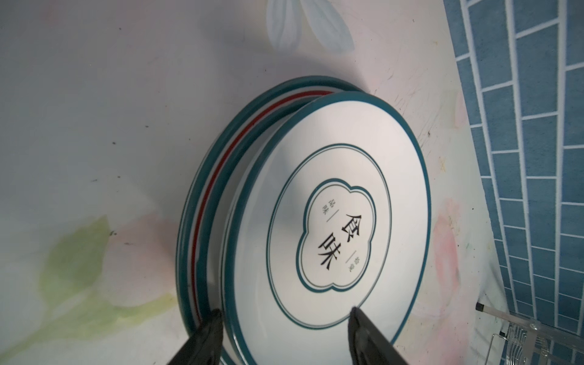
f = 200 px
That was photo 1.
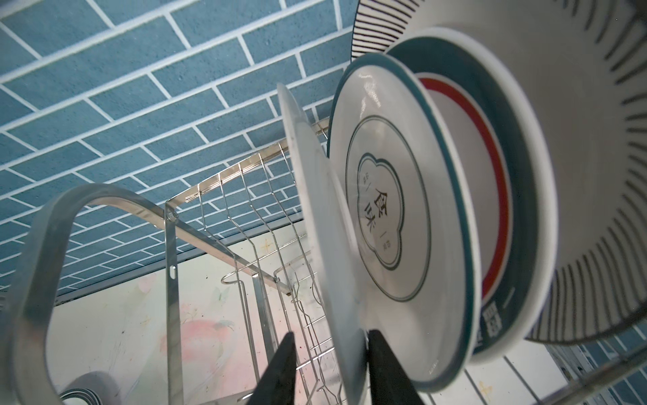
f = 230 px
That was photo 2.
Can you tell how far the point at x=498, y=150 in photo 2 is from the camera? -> 0.089 meters
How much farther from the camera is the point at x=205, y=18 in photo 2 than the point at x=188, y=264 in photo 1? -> 0.161 meters
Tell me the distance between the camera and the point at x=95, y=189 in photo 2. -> 0.160 meters
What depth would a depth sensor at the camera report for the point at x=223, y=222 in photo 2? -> 0.601 meters
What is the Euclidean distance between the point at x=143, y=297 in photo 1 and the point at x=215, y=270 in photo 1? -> 0.042 meters
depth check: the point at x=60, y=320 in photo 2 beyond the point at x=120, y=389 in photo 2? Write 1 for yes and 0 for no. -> 1
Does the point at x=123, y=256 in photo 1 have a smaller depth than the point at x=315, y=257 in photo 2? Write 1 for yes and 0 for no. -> 0
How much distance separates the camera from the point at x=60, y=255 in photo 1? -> 0.088 meters
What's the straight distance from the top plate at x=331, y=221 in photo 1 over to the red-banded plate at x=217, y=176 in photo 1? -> 0.086 meters
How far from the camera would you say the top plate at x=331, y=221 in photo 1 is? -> 0.148 meters
